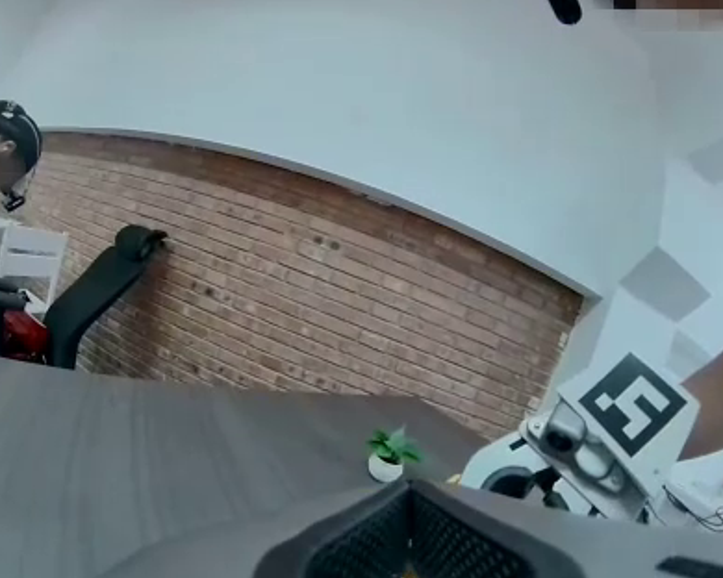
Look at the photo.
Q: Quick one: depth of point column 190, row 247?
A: 120.2 cm
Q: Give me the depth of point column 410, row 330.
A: 108.2 cm
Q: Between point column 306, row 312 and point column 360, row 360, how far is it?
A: 28.9 cm
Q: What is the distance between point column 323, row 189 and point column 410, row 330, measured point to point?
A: 67.3 cm
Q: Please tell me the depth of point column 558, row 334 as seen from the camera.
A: 101.7 cm
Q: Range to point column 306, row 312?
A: 112.5 cm
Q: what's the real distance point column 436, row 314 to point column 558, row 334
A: 55.9 cm
